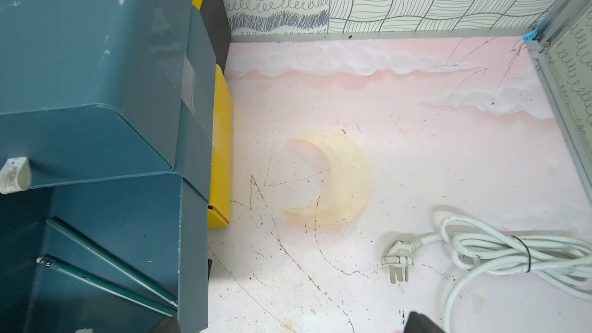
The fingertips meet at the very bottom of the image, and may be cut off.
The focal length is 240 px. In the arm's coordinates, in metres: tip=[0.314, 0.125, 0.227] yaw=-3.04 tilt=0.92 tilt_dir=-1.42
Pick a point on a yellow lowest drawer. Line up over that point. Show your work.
Yellow lowest drawer: pixel (221, 169)
Spot straight below the gripper: (302, 323)
Offset right in the image ≈ -0.100 m
Offset up in the image ≈ 0.164 m
Image right, in the arm's axes = (cos(yaw), sin(yaw)) = (cos(-3.04), sin(-3.04)) = (-0.995, -0.101)
Image up, in the arm's axes = (-sin(yaw), cos(yaw)) = (0.101, -0.995)
Move = offset right · image right + offset up · image up = -0.100 · (-0.995, -0.101) + 0.164 · (0.101, -0.995) = (0.116, -0.153) m
Goal = tip + move = (0.314, 0.125) + (0.116, -0.153) = (0.430, -0.028) m
Distance to move = √(0.116² + (-0.153)²) = 0.192 m
Lined up before the move (within 0.02 m)? 0.192 ≥ 0.02, so no
